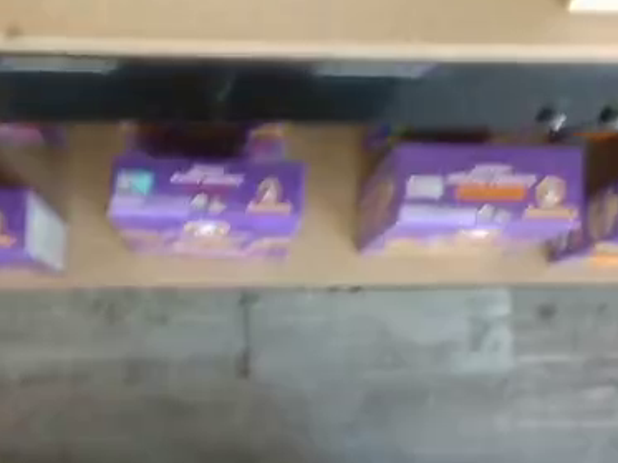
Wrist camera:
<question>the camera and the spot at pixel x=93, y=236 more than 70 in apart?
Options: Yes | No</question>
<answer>No</answer>
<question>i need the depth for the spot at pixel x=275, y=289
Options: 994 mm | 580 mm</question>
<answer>994 mm</answer>
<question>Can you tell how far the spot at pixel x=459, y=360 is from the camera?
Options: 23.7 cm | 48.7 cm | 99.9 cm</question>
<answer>99.9 cm</answer>
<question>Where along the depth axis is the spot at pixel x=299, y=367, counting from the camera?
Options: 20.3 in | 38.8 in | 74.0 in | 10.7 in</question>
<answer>38.8 in</answer>
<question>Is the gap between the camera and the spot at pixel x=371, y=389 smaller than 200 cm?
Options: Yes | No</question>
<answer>Yes</answer>
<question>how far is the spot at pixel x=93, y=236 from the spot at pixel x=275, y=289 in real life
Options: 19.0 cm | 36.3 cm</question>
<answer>19.0 cm</answer>
